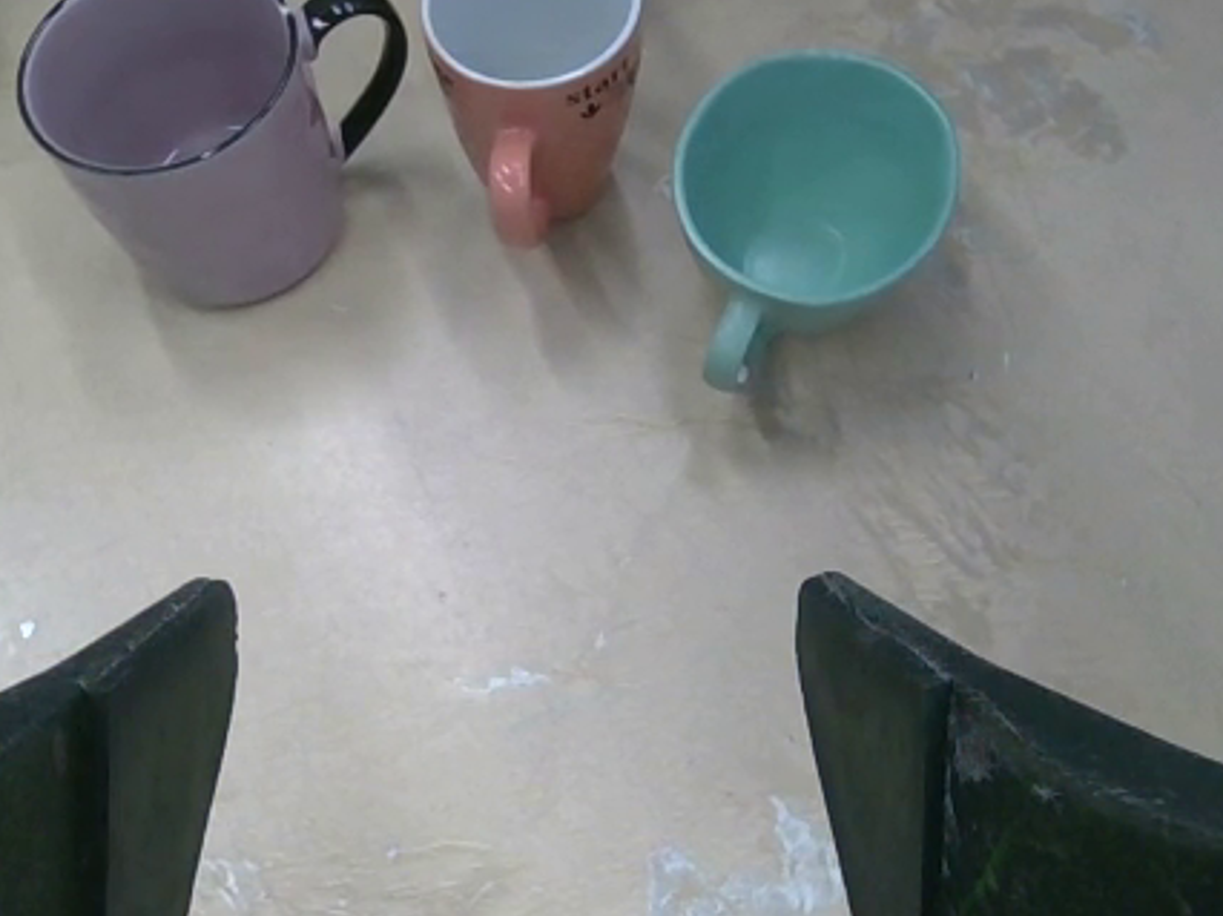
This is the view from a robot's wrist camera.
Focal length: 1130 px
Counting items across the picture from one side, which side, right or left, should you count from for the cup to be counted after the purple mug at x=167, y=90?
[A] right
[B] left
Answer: B
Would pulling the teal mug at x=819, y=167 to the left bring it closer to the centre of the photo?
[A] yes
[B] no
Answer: A
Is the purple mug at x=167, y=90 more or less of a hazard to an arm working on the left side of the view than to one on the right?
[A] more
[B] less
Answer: A
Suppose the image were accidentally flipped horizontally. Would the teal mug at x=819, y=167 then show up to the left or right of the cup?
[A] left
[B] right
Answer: A
